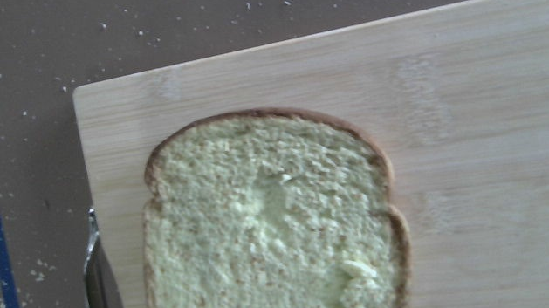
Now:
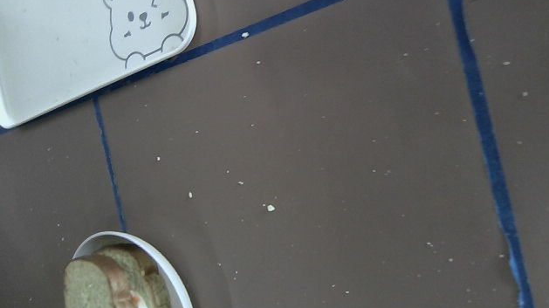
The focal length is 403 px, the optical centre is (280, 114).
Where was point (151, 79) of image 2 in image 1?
out of view
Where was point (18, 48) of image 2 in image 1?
out of view
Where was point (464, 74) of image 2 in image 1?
out of view
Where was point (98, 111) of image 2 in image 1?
out of view
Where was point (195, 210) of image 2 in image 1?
out of view
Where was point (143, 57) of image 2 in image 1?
out of view
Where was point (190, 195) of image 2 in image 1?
out of view
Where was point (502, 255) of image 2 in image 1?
out of view
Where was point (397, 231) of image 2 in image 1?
out of view
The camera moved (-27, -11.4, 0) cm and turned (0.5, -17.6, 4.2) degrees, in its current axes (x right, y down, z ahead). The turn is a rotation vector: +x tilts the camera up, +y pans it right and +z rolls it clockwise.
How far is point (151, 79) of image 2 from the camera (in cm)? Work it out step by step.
Same point in image 1: out of view, so can't triangulate
Depth by eye ≈ 42.8 cm
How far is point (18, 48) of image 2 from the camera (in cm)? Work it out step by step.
Same point in image 1: out of view, so can't triangulate
Depth by eye ≈ 53.6 cm
